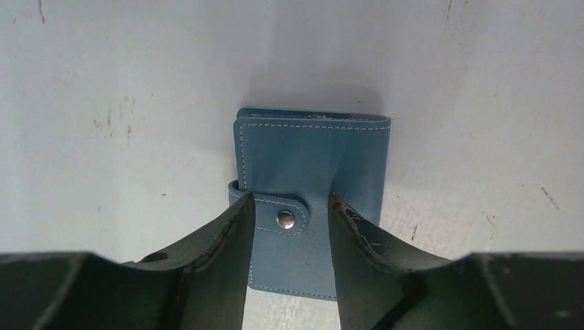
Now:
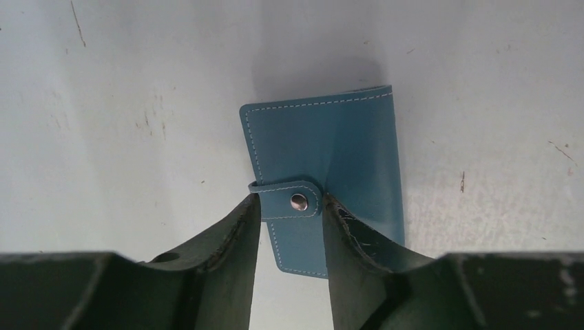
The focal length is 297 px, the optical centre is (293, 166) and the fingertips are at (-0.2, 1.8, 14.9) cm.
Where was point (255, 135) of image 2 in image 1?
[247, 150]
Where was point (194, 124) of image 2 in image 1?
[168, 134]
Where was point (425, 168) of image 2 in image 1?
[387, 217]
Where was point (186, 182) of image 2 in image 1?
[144, 192]
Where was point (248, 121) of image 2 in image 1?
[241, 134]
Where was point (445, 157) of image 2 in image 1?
[404, 210]
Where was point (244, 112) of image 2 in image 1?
[239, 125]
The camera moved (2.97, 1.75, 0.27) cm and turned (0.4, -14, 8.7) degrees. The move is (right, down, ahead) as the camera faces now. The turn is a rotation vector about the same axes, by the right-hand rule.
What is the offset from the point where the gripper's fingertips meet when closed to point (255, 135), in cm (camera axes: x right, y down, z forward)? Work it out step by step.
Same point in image 1: (247, 150)
Lens distortion: small
Corrected for the turn = (247, 150) rotated by (-0.4, 14, -8.7) degrees = (318, 154)
Shift in x = 318 − 255 = 63 px
Pixels from centre = 318 − 293 = 25 px
Depth = (focal length × move right − pixels from centre × move ahead) / shift = (297 × 2.97 − 25 × 0.27) / 63 = (882.09 − 6.75) / 63 = 875.34 / 63 = 13.9 cm
Right of the camera = (x − centre x) × depth / focal length = (255 − 293) × 13.9 / 297 = -1.8 cm
Down from the camera = (y − centre y) × depth / focal length = (135 − 166) × 13.9 / 297 = -1.5 cm
Offset = (right, down, depth) − fingertips = (-1.8, -1.5, 13.9) − (-0.2, 1.8, 14.9) = (-1.6, -3.3, -1.0) cm
Would the fingertips close on that exact spot? no
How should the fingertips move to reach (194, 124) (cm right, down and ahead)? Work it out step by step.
Same point in image 1: (168, 134)
Lens distortion: small
Corrected for the turn = (168, 134) rotated by (-0.4, 14, -8.7) degrees = (244, 151)
Shift in x = 244 − 194 = 50 px
Pixels from centre = 244 − 293 = -49 px
Depth = (focal length × move right − pixels from centre × move ahead) / shift = (297 × 2.97 − (-49) × 0.27) / 50 = (882.09 − (-13.23)) / 50 = 895.32 / 50 = 17.9 cm
Right of the camera = (x − centre x) × depth / focal length = (194 − 293) × 17.9 / 297 = -6.0 cm
Down from the camera = (y − centre y) × depth / focal length = (124 − 166) × 17.9 / 297 = -2.5 cm
Offset = (right, down, depth) − fingertips = (-6.0, -2.5, 17.9) − (-0.2, 1.8, 14.9) = (-5.8, -4.3, 3.0) cm
Would the fingertips close on that exact spot? no
